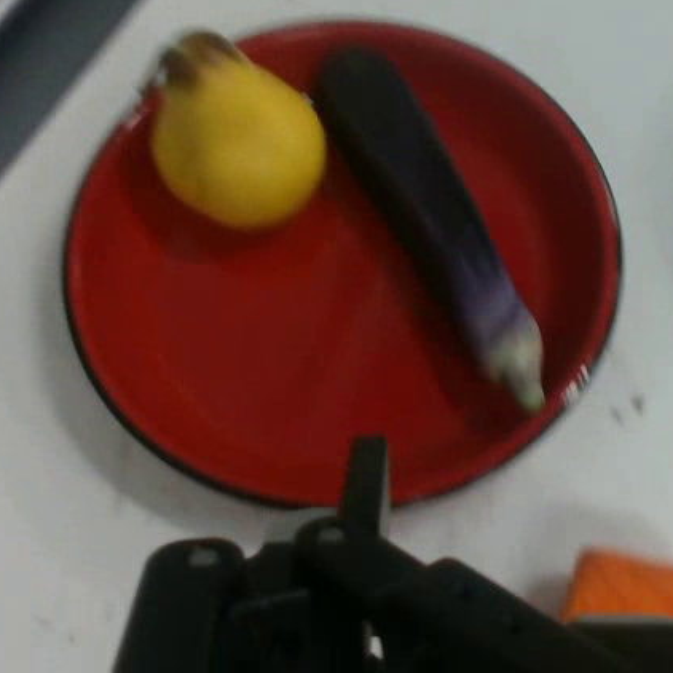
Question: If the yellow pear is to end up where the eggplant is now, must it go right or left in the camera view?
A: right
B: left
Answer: A

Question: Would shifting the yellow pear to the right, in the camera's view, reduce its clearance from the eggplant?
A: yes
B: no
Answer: A

